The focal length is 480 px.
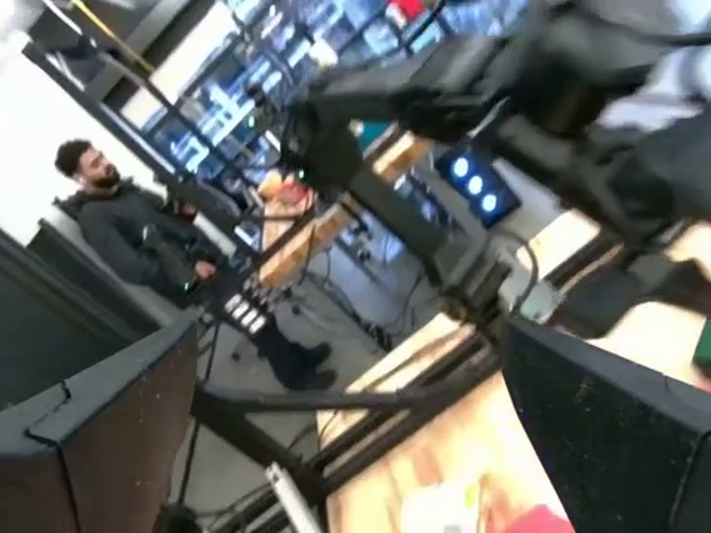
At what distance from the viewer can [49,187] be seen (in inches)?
133.83

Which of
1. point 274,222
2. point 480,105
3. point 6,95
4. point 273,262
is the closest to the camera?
point 480,105

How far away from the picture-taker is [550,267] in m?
0.733

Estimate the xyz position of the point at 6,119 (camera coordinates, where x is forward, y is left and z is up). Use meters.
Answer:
(3.273, 2.544, 1.077)

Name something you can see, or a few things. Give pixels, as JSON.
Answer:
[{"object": "seated person", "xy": [123, 222]}]

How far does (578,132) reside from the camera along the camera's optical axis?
308 mm

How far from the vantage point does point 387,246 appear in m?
3.039

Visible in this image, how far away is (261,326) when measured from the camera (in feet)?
6.206

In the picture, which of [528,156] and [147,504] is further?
[528,156]

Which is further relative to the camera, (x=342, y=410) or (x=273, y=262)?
(x=273, y=262)

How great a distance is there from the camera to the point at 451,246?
60.7 cm

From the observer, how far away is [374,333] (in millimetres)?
1899

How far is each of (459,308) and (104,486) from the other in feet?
1.900

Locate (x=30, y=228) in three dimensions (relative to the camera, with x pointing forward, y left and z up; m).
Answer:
(3.383, 2.429, 0.282)

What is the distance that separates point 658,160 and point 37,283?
599mm

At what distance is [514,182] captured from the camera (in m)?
2.631

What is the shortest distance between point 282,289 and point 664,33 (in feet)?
5.702

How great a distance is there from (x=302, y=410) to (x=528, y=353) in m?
0.585
